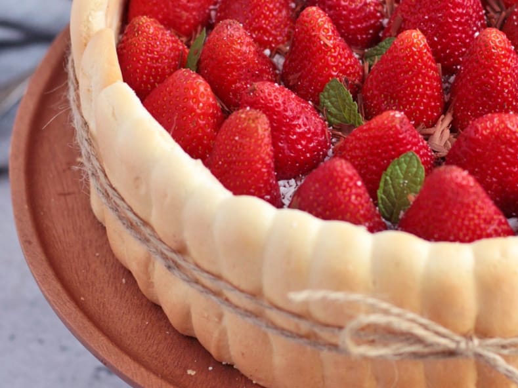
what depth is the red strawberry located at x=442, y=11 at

22.1 inches.

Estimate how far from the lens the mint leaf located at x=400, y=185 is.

20.2 inches.

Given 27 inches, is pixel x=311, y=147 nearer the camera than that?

Yes.

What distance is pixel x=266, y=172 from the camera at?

20.5 inches.

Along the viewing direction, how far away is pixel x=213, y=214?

19.8 inches.

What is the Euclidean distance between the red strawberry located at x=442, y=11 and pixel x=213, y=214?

4.4 inches.

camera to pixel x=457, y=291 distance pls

19.1 inches.

